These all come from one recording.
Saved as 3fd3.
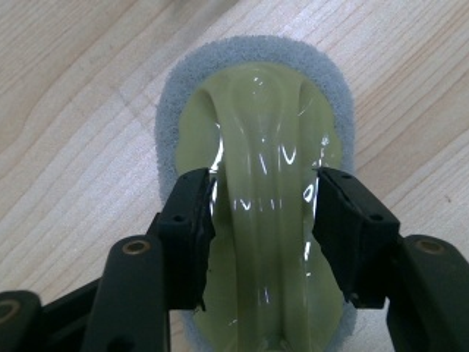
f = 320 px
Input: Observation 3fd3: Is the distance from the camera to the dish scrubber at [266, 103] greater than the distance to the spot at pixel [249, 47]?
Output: no
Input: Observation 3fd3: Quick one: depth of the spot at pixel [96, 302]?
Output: 55 mm
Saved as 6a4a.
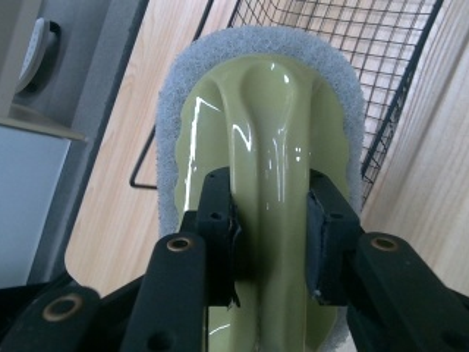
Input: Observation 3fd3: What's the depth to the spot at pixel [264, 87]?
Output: 94 mm
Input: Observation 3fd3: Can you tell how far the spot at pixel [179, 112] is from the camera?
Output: 146 mm
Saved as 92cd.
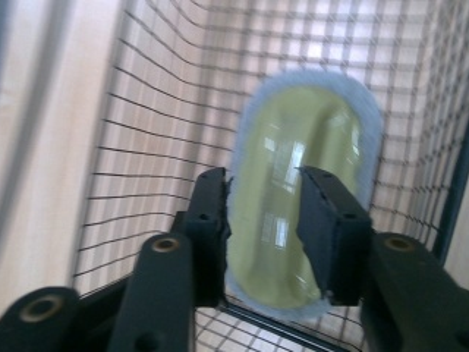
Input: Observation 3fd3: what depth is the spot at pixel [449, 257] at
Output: 66 mm
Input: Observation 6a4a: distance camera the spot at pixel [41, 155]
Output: 1280 mm
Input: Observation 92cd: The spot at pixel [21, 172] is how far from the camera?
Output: 284 mm
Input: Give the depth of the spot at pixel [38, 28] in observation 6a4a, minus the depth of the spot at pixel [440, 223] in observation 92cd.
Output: 1445 mm
